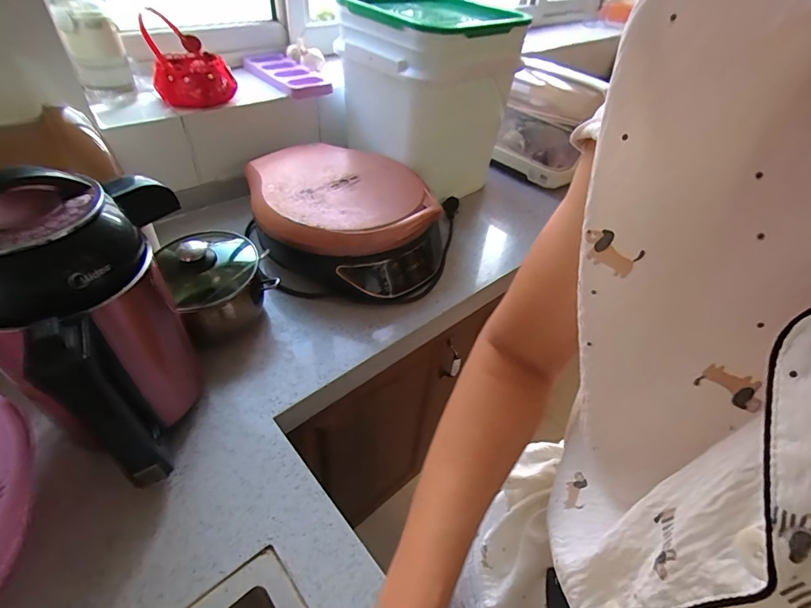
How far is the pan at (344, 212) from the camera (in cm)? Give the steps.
Endpoints: (252, 214), (442, 214)
True span ≈ 36.6 cm
Span in the image = 442 − 252 = 190 px
Focal length ≈ 420 px
Depth = focal length × true span / span in the image = 420 × 36.6 / 190 = 80.9 cm
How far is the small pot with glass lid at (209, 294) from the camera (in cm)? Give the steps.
Endpoints: (198, 232), (242, 332)
True span ≈ 16.9 cm
Span in the image = √((242 − 198)² + (332 − 232)²) = 109 px
Depth = focal length × true span / span in the image = 420 × 16.9 / 109 = 65.1 cm
